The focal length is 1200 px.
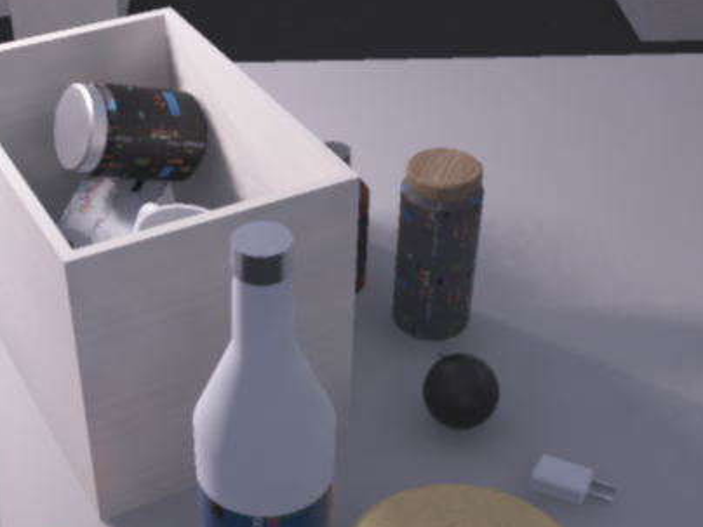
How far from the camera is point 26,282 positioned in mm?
804

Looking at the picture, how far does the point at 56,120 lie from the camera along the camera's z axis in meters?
0.929

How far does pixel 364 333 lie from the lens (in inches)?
39.28

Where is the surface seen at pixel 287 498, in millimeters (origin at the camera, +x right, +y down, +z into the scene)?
(-33, 123, 623)

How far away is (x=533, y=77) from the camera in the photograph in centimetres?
138.4

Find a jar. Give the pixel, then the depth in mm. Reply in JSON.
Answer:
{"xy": [129, 133], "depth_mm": 900}

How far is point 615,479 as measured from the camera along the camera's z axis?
2.857 ft

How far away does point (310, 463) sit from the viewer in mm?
618

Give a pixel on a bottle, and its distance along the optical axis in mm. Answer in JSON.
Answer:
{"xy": [265, 479], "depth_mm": 611}

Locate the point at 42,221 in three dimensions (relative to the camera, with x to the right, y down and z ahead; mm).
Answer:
(-188, -26, 723)

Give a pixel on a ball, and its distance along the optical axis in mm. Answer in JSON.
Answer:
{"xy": [460, 392], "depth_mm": 871}

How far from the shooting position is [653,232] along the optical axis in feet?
3.718

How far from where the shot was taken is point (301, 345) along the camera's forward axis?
2.721ft
